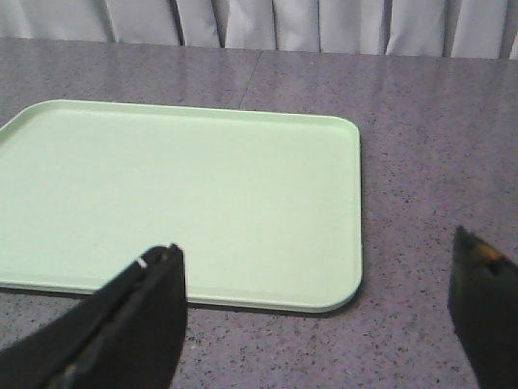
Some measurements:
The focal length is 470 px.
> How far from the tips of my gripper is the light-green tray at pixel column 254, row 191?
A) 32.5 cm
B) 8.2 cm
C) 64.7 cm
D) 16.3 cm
A
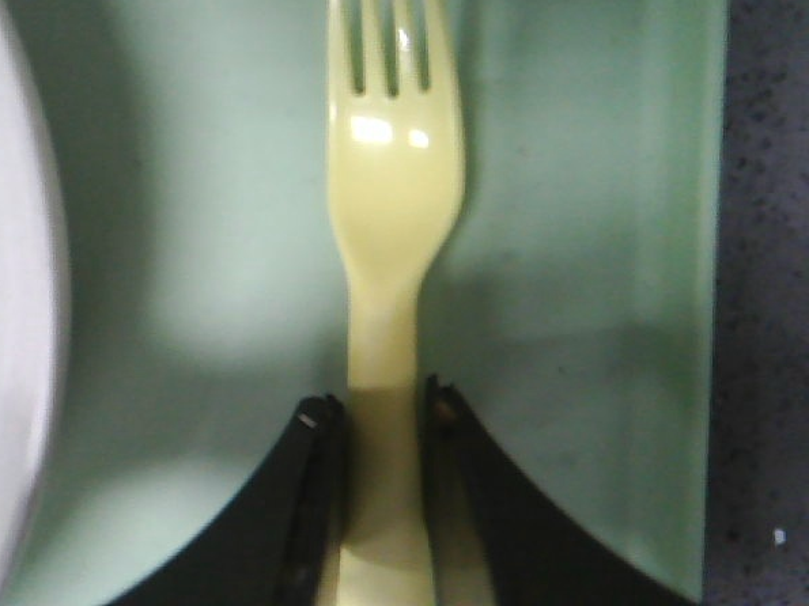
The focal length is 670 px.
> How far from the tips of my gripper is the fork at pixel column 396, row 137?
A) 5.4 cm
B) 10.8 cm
A
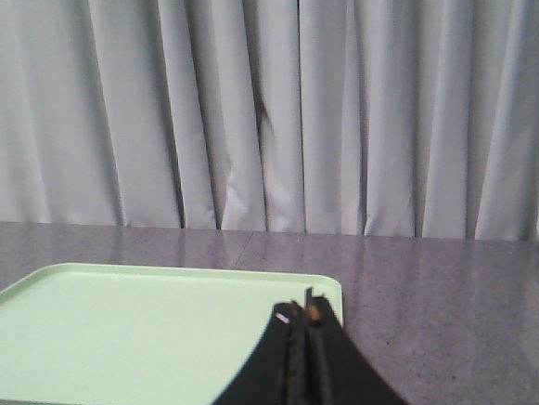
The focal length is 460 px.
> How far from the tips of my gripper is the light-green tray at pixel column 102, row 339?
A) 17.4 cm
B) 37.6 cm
B
